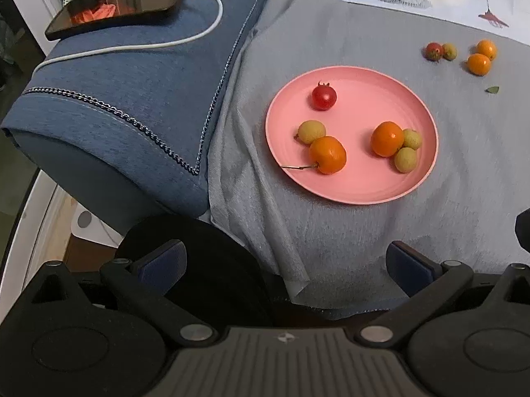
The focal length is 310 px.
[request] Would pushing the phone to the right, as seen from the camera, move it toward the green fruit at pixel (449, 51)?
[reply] yes
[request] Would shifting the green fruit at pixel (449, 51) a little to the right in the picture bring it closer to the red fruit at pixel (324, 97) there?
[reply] no
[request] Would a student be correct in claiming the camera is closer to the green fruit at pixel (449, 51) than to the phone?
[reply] no
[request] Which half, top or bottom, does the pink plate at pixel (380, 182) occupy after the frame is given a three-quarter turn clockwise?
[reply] top
